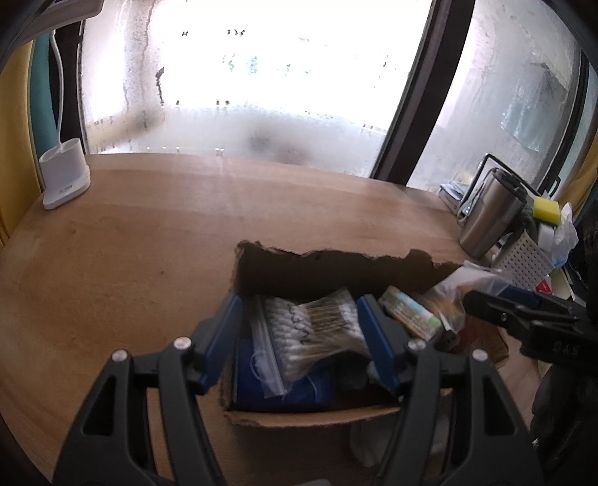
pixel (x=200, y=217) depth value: 27.6 cm
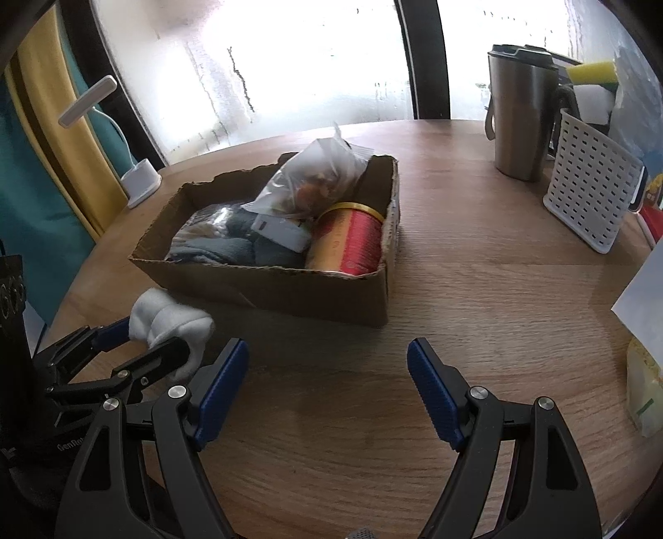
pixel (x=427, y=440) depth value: 12.5 cm
